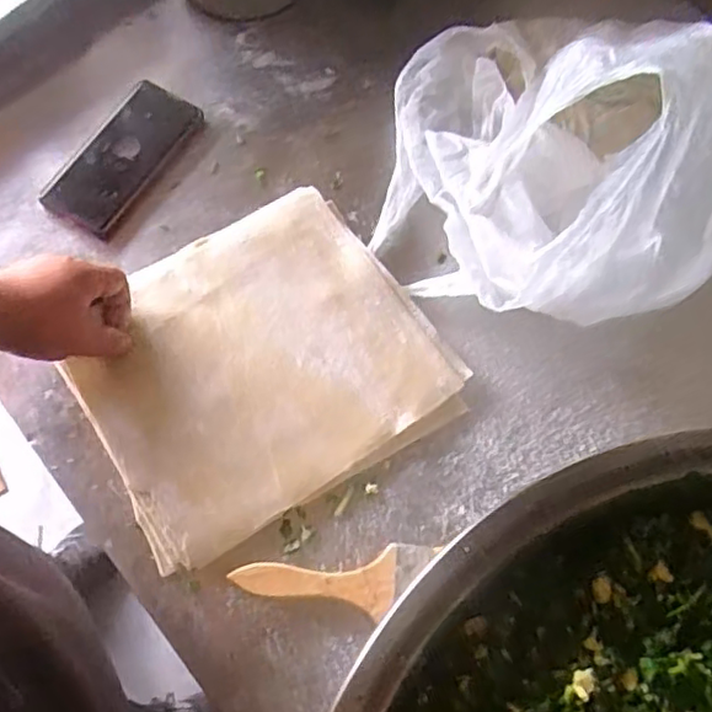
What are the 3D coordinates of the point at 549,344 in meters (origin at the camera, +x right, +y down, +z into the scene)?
(0.166, -0.009, 0.617)

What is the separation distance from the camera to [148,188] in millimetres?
656

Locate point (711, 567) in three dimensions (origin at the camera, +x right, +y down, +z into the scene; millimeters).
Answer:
(230, 137, 457)

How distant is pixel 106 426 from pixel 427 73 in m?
0.434

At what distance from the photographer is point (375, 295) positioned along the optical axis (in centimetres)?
62.2

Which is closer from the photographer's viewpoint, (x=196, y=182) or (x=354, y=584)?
(x=354, y=584)

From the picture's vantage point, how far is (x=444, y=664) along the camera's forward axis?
41.7 cm

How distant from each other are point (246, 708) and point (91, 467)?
0.223m

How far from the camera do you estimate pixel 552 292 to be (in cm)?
50.7

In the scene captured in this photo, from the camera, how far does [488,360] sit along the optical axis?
0.612 m

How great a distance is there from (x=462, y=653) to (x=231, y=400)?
273 millimetres

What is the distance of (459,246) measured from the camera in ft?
1.898

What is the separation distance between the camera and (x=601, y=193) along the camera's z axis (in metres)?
0.448

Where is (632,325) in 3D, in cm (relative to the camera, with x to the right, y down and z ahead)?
(24.3, -2.7, 63.0)

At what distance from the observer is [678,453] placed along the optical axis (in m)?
0.431

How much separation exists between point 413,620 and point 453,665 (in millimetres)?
56

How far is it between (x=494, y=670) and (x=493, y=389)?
252 mm

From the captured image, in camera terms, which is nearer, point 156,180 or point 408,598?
point 408,598

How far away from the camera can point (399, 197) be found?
0.664m

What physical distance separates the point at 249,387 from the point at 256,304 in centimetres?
7.6

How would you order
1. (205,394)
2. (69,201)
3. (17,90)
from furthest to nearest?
(17,90)
(69,201)
(205,394)

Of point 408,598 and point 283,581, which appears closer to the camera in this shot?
point 408,598

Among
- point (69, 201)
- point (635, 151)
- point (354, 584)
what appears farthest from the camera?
point (69, 201)
